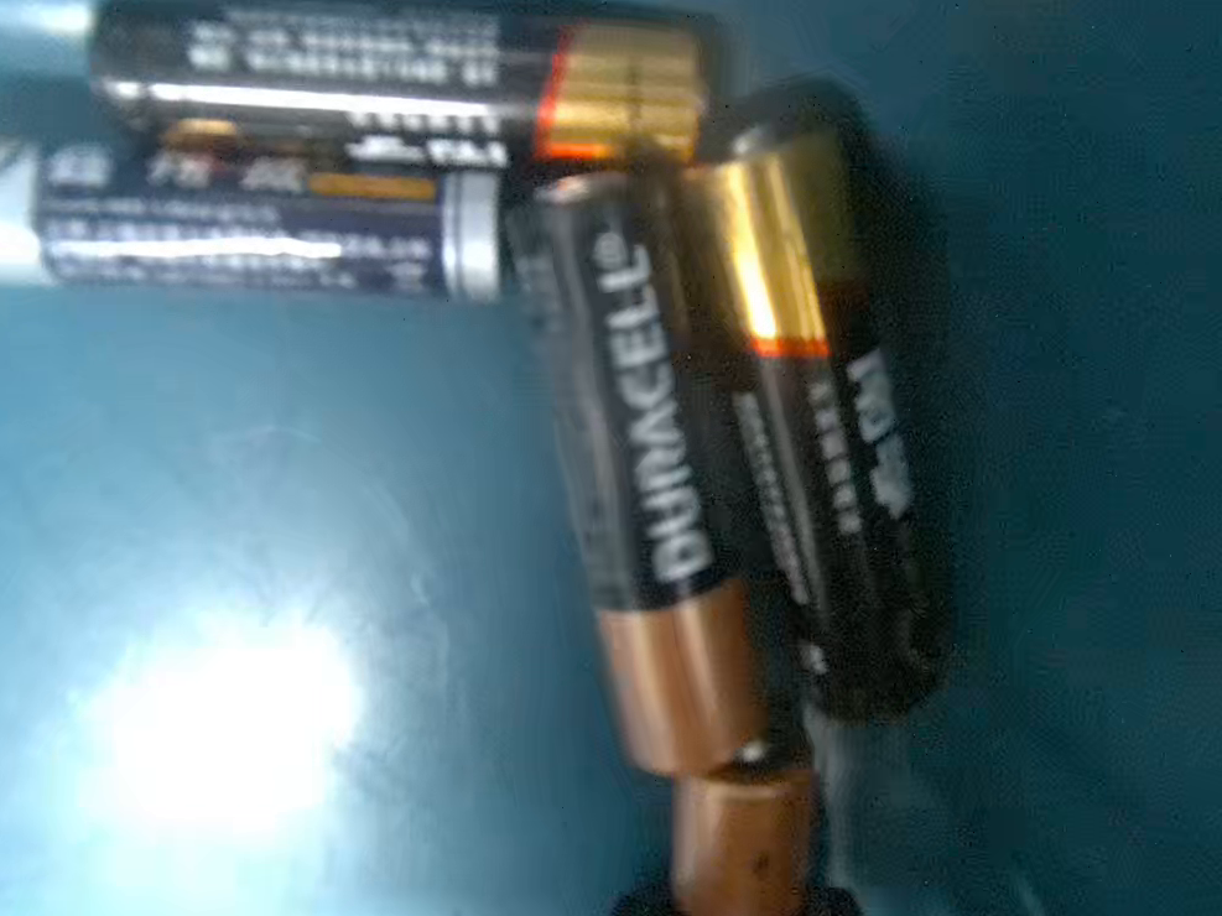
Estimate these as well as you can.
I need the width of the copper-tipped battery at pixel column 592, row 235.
1.1 centimetres
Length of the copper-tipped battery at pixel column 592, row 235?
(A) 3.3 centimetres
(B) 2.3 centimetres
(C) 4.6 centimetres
(C) 4.6 centimetres
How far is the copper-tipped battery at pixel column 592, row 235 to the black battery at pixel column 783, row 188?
1.5 centimetres
